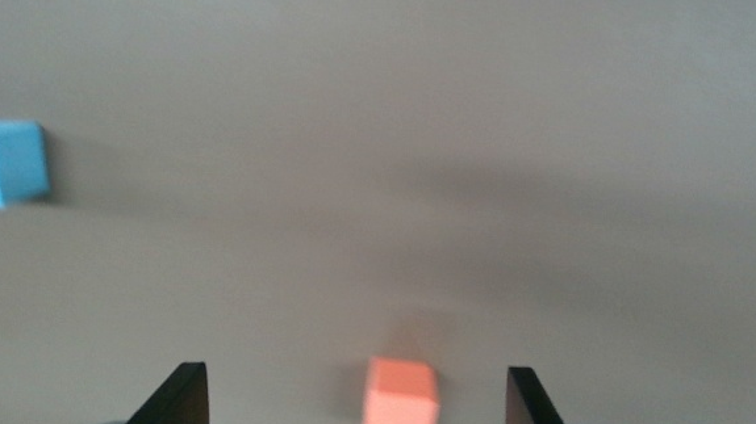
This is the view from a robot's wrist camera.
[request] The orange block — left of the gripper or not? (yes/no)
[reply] no
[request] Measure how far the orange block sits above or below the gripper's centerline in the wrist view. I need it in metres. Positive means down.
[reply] 0.171
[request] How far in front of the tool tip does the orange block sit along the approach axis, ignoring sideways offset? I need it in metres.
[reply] 0.306
